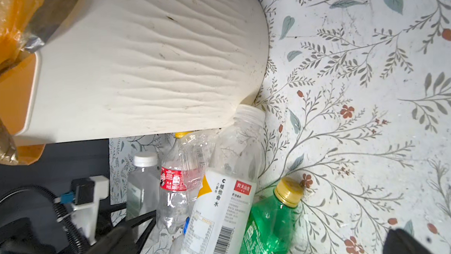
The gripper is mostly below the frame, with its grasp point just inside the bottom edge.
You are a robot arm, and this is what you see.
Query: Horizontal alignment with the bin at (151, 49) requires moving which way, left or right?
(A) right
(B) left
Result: (B)
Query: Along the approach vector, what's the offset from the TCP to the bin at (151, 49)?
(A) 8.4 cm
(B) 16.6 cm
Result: (B)
